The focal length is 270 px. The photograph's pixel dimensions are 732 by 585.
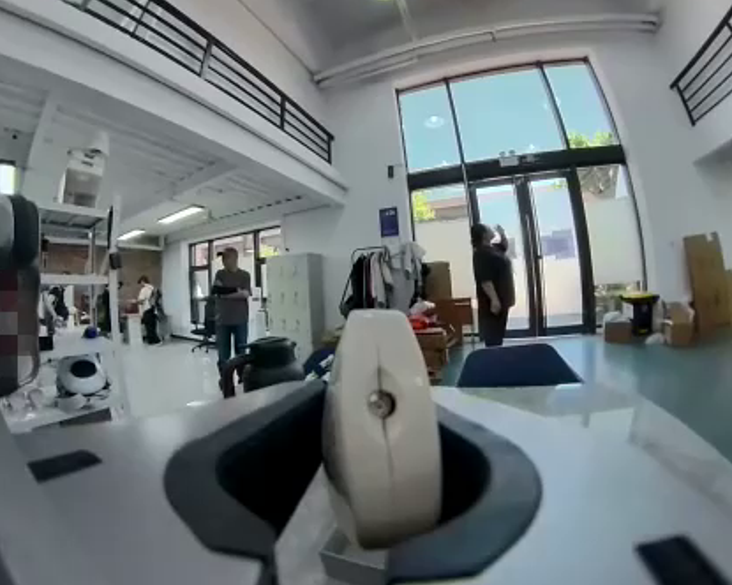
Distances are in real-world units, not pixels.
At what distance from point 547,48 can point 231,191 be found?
5812 mm

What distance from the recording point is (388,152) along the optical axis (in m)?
4.020

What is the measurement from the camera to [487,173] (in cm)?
372.0

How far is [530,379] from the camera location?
0.742 meters

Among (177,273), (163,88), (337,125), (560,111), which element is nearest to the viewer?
(163,88)

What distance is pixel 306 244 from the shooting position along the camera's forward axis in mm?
4744

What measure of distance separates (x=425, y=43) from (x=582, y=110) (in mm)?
2825

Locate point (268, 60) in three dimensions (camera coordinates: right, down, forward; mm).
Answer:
(-1473, -3478, 2974)

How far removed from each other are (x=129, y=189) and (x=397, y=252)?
4.166m

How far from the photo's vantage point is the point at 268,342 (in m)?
0.562

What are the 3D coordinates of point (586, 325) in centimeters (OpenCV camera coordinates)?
(326.1, 58.2, 337.5)

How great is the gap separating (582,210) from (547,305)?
1.529 m

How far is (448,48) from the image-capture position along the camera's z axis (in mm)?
3253

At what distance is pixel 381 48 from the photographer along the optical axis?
366.7 centimetres

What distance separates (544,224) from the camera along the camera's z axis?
353.9 centimetres

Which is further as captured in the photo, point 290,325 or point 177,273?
point 177,273

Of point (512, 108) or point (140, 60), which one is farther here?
point (512, 108)

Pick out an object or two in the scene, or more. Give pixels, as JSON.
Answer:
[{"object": "remote control", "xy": [383, 418]}]
